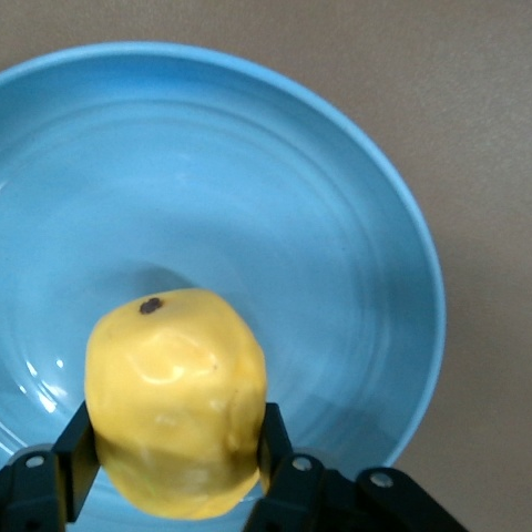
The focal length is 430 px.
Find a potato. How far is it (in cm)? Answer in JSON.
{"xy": [176, 411], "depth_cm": 12.2}
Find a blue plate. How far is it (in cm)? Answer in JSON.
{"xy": [187, 166], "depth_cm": 14.1}
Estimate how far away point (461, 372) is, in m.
0.172
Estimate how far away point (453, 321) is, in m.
0.165
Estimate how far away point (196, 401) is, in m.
0.122
